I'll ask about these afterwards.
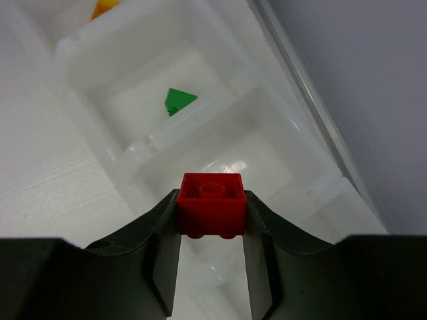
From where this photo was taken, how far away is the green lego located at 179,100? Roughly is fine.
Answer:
28 cm
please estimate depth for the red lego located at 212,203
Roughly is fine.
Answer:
12 cm
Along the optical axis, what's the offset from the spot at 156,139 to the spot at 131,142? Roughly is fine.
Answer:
7 cm
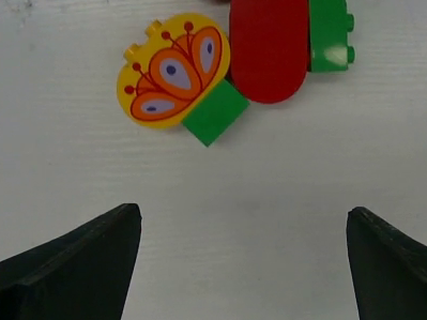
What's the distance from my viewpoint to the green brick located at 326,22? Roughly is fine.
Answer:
20 cm
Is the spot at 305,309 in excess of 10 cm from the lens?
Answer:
Yes
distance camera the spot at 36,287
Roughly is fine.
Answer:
8 cm
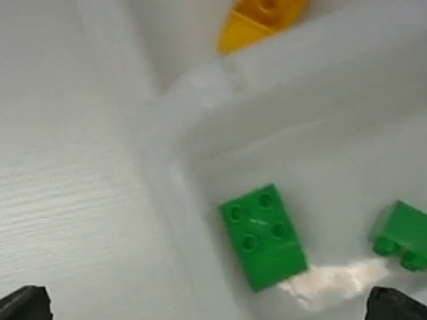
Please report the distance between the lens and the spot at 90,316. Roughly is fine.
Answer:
31 cm
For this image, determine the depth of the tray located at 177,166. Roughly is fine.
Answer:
28 cm
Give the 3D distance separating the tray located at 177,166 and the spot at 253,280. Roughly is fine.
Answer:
7 cm
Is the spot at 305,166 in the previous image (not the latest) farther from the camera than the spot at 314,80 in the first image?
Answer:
No
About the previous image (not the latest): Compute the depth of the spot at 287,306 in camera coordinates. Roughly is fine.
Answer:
27 cm
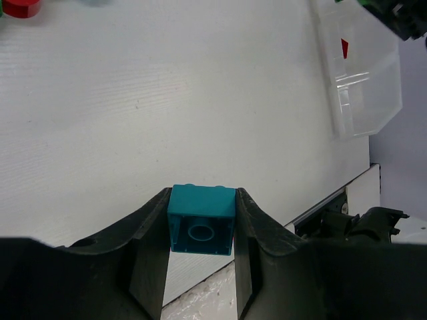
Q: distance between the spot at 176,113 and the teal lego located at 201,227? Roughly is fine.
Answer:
22 cm
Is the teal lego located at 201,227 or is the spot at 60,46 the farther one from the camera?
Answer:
The spot at 60,46
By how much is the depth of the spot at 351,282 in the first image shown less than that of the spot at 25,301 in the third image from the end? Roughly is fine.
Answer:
5 cm
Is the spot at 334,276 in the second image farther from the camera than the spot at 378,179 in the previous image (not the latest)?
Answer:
No
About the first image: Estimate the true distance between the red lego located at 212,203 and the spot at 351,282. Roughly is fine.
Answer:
9 cm
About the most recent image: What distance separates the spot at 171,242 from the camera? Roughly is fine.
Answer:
13 cm
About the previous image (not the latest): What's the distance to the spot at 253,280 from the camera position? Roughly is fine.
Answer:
29 cm
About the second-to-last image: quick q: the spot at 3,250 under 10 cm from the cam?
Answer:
No
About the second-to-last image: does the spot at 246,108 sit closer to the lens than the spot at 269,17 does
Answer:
Yes
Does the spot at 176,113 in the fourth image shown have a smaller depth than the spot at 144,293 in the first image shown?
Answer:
No
